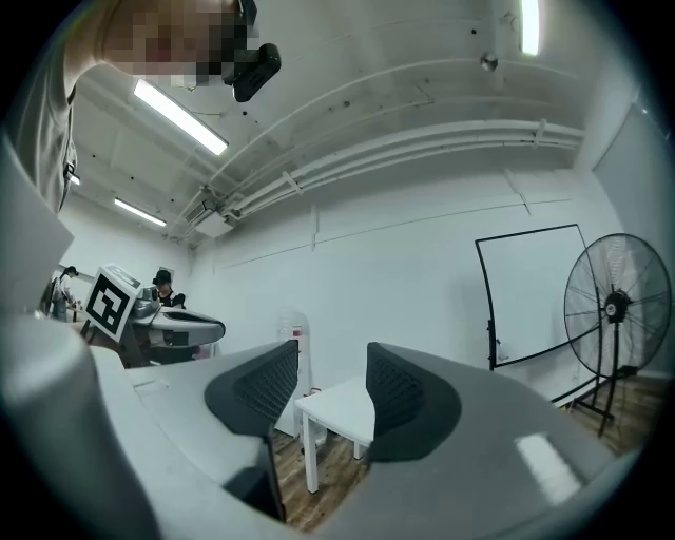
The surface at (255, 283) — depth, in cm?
Approximately 223.9 cm.
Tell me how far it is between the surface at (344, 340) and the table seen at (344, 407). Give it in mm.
Estimated: 793 mm.
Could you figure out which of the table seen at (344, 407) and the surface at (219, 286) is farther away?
Farther: the surface at (219, 286)
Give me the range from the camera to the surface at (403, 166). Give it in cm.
Depth: 171.8 cm.
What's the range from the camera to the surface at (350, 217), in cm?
Roughly 182.2 cm.
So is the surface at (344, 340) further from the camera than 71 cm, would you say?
Yes.
